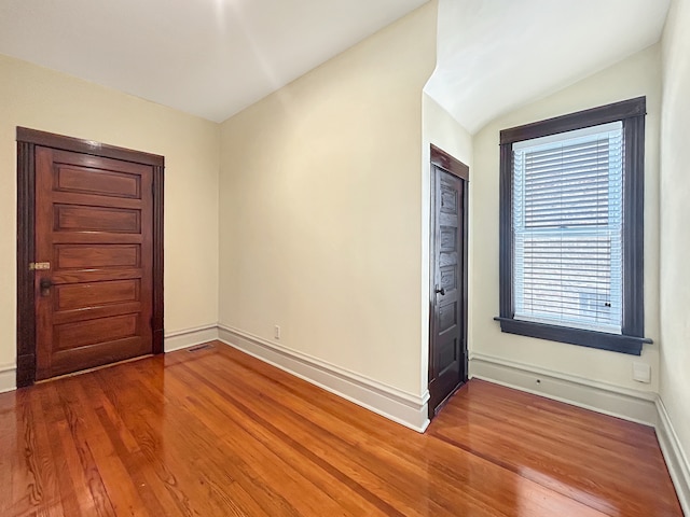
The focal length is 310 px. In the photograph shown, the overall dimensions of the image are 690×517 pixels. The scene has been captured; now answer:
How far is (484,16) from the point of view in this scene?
6.07 ft

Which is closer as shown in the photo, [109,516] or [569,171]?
[109,516]

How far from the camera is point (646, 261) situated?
2.15 metres

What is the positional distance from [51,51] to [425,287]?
3.49 metres

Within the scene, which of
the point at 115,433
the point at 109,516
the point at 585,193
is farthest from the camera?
the point at 585,193

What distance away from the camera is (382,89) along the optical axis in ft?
7.34

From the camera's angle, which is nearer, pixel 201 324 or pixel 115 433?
pixel 115 433

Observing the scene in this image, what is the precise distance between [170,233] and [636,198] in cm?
430

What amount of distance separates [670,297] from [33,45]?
4.79 metres

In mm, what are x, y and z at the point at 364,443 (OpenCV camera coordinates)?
(125, 1154, 1925)

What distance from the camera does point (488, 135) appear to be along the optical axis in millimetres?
2855

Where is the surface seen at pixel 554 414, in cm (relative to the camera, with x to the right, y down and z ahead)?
(155, 115, 228)

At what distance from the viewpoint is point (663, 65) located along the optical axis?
2023 millimetres

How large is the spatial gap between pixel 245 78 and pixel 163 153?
1.35 metres

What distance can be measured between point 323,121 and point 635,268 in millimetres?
2610

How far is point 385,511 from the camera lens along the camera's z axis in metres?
1.43

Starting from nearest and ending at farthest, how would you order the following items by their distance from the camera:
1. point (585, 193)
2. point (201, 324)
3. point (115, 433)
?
point (115, 433) → point (585, 193) → point (201, 324)

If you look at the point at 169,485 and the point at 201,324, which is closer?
the point at 169,485

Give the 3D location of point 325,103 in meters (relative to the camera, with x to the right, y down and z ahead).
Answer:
(-0.17, -1.32, 2.63)

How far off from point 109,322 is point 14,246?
39.7 inches

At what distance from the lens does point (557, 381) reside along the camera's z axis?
2.50m

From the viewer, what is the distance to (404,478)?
5.35 ft

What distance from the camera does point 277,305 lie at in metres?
3.14
